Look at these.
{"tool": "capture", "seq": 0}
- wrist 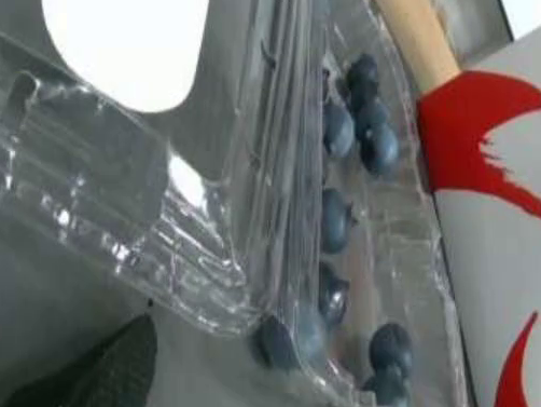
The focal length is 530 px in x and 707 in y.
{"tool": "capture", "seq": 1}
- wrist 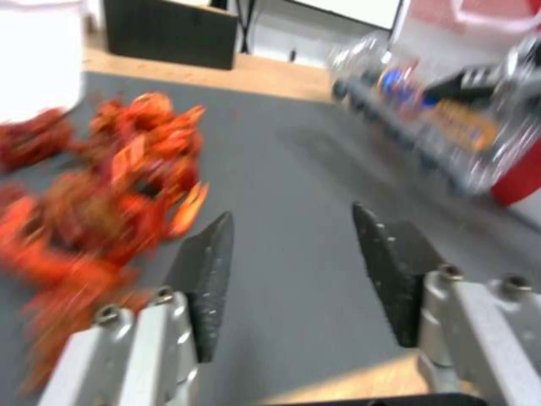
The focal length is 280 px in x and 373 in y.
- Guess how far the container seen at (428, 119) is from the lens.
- The estimated depth of the container seen at (428, 119) from the camera is 27.2 centimetres.
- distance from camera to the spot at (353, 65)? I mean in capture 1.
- The spot at (353, 65) appears at a camera distance of 31.9 centimetres.
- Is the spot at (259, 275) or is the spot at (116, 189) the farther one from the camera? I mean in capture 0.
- Of the spot at (259, 275) and the spot at (116, 189), the more remote from the camera is the spot at (259, 275).
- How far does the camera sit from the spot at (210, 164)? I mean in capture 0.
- Seen from the camera, the spot at (210, 164) lies at a depth of 15.7 centimetres.
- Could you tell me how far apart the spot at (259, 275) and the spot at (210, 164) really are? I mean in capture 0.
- Straight-line distance, the spot at (259, 275) to the spot at (210, 164): 2.8 centimetres.
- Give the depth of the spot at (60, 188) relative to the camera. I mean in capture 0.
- The estimated depth of the spot at (60, 188) from the camera is 11.6 centimetres.
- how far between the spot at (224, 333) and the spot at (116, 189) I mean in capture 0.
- The distance of the spot at (224, 333) from the spot at (116, 189) is about 3.9 centimetres.
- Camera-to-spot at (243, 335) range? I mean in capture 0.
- The image puts the spot at (243, 335) at a depth of 14.9 centimetres.
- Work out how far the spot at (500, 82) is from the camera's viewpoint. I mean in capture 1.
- Relative to the camera, the spot at (500, 82) sits at a depth of 24.0 centimetres.
